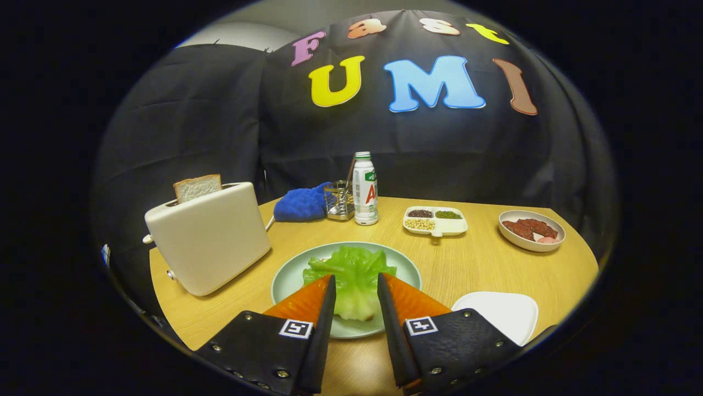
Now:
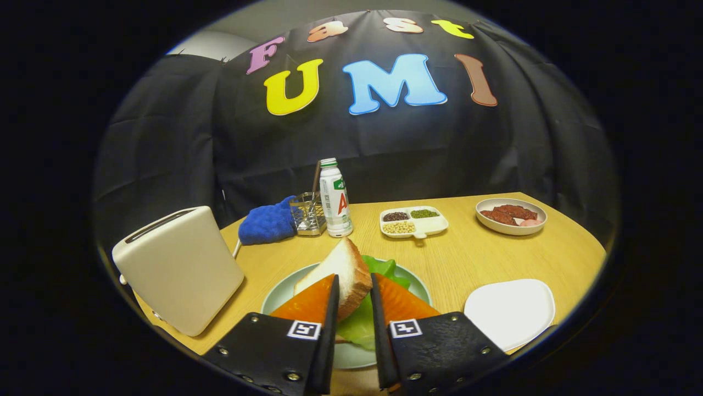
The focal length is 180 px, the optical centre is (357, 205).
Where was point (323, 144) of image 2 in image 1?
[362, 137]
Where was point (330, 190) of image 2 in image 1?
[361, 180]
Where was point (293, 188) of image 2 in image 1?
[330, 176]
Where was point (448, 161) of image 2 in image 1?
[482, 166]
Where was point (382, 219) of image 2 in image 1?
[407, 214]
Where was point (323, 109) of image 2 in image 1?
[365, 104]
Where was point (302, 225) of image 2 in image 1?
[332, 210]
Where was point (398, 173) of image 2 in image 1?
[432, 172]
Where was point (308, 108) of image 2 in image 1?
[351, 102]
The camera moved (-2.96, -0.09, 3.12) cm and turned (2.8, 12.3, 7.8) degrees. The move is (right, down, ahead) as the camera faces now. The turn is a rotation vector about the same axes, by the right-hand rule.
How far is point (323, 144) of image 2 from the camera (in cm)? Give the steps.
In image 1: (362, 137)
Lens distortion: too large to triangulate
Depth by eye ≈ 66.4 cm
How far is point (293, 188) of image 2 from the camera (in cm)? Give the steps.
In image 1: (330, 176)
Lens distortion: small
With the camera's turn undone = (330, 176) rotated by (-2.8, -12.3, -7.8) degrees = (286, 190)
Shift in x = 286 - 293 = -7 px, too small to triangulate
Depth by eye ≈ 76.7 cm
